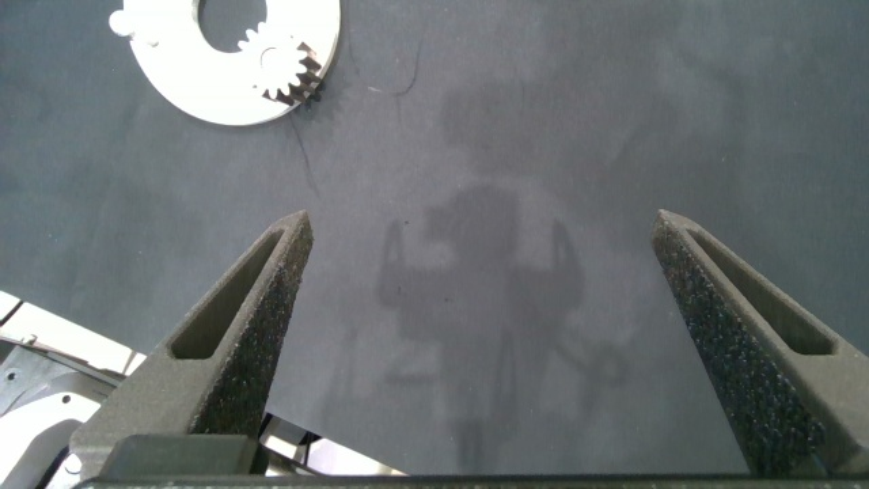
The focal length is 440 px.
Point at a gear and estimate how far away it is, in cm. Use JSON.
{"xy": [288, 80], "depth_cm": 24.8}
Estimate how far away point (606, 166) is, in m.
0.274
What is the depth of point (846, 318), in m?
0.276
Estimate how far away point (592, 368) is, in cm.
29.2
